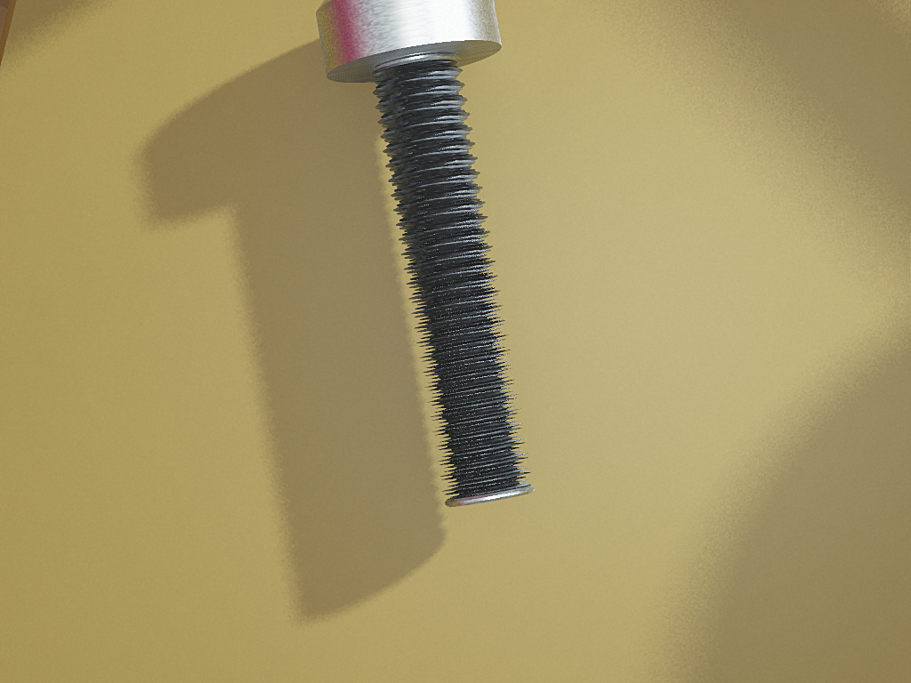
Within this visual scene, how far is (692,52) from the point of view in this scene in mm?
455

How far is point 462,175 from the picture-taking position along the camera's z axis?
427 millimetres

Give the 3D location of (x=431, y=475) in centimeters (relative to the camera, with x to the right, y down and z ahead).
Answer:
(-0.5, 3.0, 45.2)

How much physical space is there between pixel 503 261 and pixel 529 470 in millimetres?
47

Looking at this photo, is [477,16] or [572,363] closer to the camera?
[477,16]

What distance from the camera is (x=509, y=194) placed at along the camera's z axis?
45.4 centimetres

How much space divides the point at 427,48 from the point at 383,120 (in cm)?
2.0

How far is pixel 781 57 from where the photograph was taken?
0.455 metres

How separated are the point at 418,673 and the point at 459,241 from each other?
9.8 centimetres

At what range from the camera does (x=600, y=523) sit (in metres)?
0.451

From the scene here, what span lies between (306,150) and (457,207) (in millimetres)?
46

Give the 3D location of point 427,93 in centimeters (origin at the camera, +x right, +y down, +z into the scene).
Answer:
(-0.6, -5.2, 42.8)

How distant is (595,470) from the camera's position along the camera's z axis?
1.482 ft

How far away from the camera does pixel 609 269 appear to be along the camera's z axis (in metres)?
0.453

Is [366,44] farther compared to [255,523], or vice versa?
[255,523]

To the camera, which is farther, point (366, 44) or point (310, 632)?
point (310, 632)

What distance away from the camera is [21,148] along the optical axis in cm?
45.5
